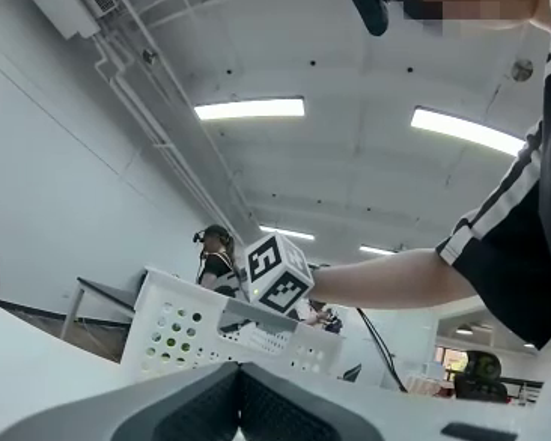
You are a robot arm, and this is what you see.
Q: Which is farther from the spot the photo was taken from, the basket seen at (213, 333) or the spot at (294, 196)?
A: The spot at (294, 196)
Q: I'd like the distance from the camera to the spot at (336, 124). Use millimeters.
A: 3114 mm
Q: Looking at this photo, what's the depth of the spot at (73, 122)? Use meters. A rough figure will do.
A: 1.93 m
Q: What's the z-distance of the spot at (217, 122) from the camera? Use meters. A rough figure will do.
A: 3.58 m
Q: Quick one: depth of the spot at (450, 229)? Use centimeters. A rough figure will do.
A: 428 cm
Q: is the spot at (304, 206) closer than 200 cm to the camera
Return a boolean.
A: False
